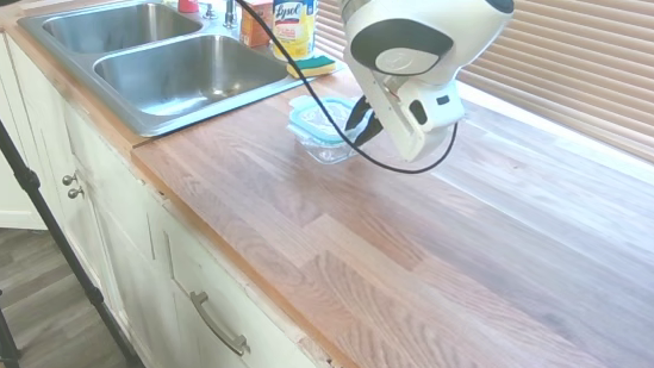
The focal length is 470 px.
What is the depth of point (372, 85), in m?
0.678
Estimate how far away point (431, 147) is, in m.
0.605
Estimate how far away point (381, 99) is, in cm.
66.6
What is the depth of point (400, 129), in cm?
64.3
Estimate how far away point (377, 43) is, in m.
0.483
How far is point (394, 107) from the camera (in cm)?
64.7
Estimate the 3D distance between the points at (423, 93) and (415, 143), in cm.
7.7
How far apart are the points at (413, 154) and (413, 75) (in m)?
0.143
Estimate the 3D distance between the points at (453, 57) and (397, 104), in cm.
13.0
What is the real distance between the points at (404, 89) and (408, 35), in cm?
12.7
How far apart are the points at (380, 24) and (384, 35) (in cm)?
1.1
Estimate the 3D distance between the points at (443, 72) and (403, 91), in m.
0.056
